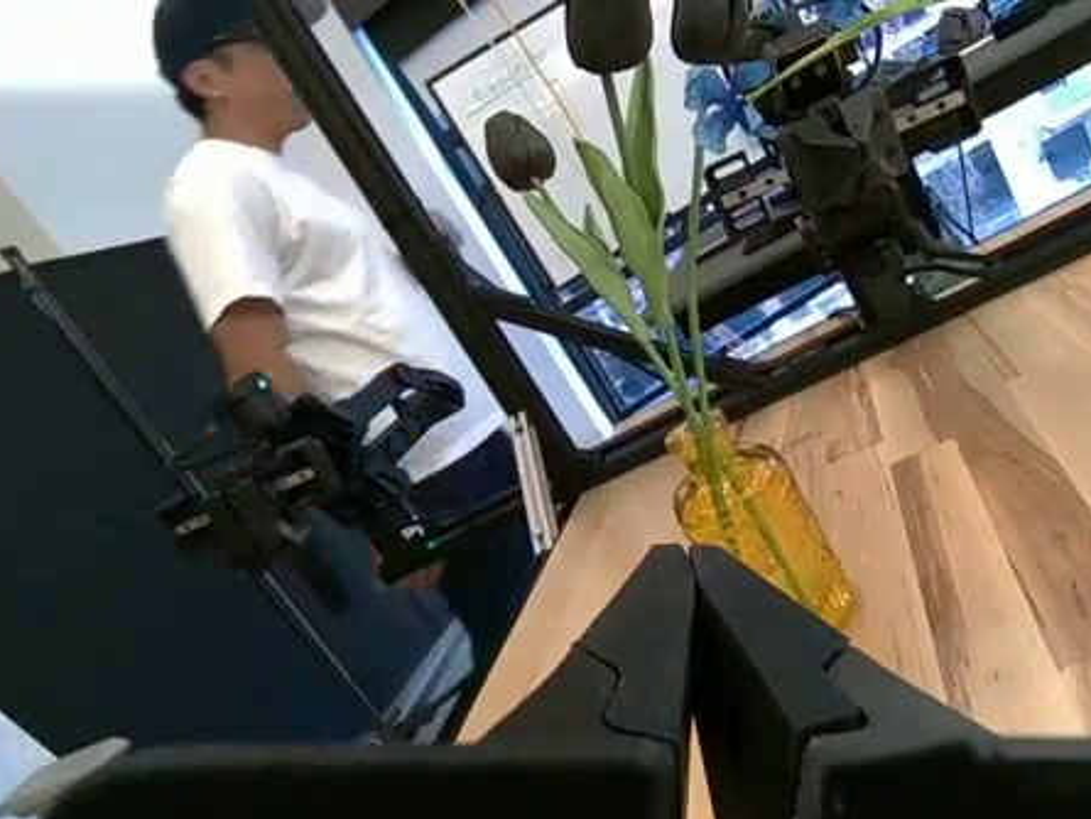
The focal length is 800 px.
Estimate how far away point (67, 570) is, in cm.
188.9
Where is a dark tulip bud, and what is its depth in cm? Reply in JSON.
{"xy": [520, 155], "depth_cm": 43.5}
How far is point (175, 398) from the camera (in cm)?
234.6
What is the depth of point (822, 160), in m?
0.531
